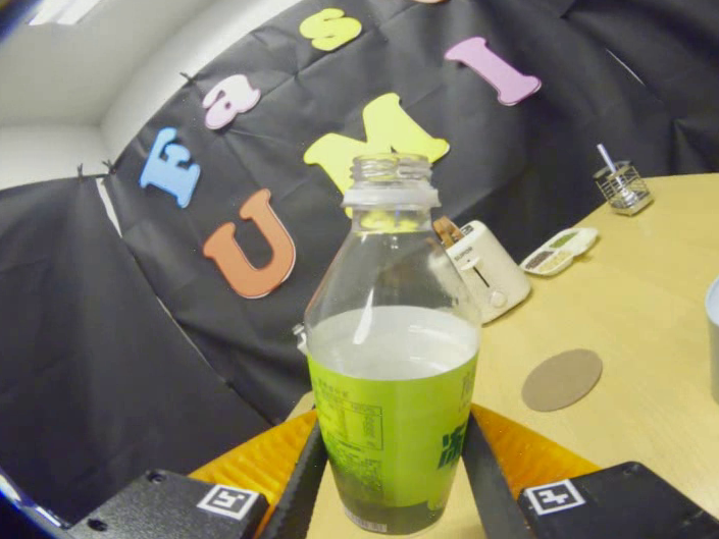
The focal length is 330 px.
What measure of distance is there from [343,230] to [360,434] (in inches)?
32.53

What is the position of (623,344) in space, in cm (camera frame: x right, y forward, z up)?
(27.5, 25.2, -9.0)

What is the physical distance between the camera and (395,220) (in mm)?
104

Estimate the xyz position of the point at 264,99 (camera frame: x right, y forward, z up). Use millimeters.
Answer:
(-326, 914, 644)

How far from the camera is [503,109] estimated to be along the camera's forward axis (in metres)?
0.71

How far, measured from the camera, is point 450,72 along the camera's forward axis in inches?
29.32

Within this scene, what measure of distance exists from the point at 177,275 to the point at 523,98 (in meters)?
1.26

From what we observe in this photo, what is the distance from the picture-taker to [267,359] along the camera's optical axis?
1007 millimetres

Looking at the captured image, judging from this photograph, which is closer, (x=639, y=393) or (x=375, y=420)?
(x=375, y=420)

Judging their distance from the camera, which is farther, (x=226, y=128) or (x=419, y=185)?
(x=226, y=128)

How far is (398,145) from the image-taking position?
2.726 ft

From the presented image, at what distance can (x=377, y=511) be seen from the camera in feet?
0.35

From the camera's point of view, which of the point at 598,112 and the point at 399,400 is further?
the point at 598,112

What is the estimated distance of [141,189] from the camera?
3.554 ft

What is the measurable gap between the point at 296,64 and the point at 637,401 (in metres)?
1.23

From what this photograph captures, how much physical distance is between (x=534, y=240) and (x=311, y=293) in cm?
63.9

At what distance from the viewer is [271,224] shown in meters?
0.96
